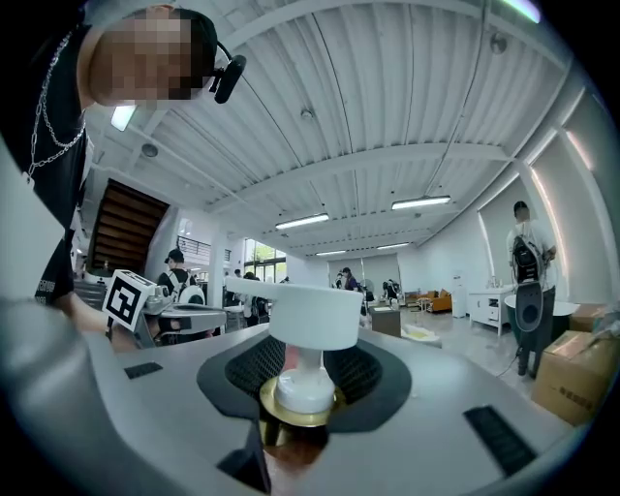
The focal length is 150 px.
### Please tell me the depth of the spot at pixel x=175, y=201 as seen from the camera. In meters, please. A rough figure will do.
1.87 meters

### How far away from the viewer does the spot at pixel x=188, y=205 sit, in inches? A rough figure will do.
84 inches

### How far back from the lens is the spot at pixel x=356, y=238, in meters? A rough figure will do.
4.88 meters

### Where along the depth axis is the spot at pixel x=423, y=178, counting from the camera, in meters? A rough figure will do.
2.02 meters

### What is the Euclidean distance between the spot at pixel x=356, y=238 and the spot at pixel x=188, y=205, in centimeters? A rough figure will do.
472 centimeters

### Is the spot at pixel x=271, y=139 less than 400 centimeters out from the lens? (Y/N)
Y

